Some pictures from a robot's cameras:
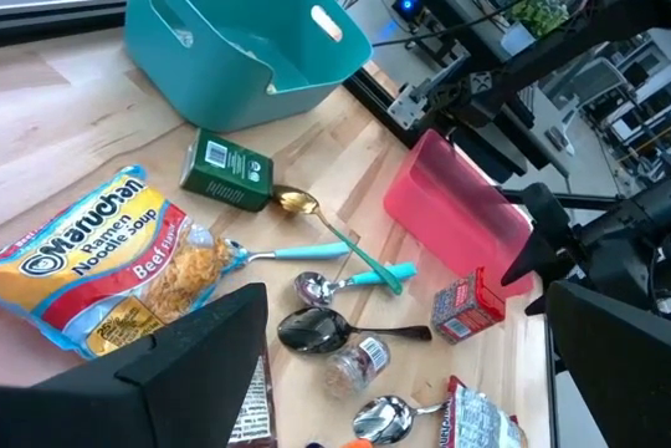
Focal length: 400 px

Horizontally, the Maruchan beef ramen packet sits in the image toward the left.
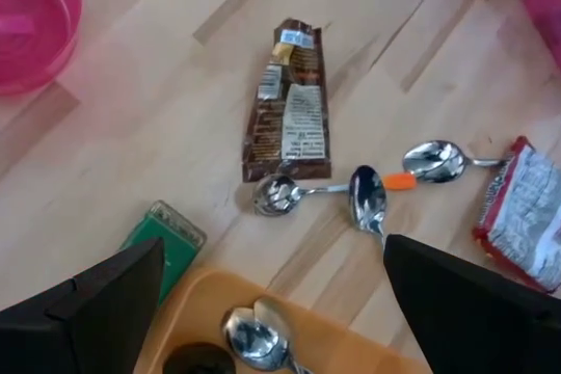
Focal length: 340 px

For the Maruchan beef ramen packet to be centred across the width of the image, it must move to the left.
